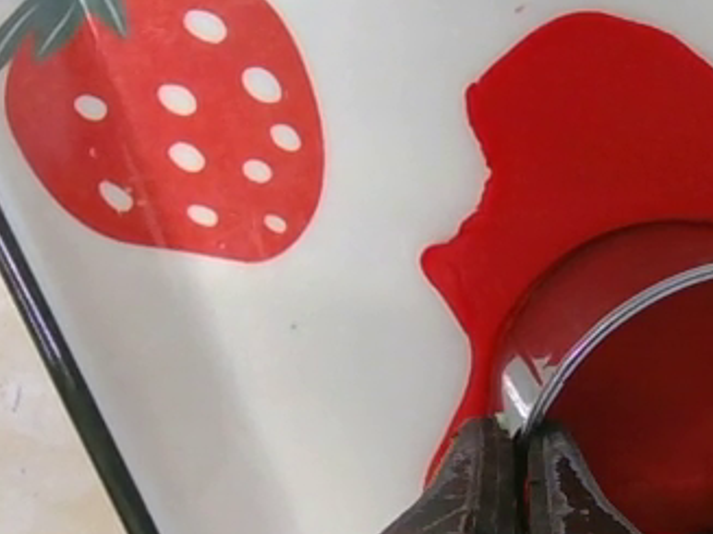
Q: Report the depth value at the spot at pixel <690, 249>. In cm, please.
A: 15.3 centimetres.
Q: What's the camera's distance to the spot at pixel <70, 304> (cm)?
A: 17.4 centimetres.
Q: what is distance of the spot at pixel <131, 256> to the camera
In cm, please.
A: 17.1 centimetres.
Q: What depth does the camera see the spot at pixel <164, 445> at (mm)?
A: 181 millimetres.
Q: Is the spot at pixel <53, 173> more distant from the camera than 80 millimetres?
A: Yep.
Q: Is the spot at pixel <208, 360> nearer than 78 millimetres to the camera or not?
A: Nope.
